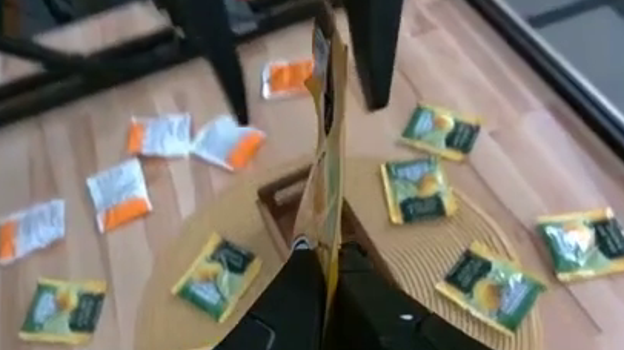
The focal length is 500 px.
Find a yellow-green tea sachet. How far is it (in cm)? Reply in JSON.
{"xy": [415, 186], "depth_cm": 52.2}
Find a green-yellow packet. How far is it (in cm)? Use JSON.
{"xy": [589, 243], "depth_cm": 46.1}
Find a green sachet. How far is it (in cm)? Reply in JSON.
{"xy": [487, 286], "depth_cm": 44.9}
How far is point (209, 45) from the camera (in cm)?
13.7
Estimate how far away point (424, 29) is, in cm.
66.5
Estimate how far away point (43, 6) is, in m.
1.66
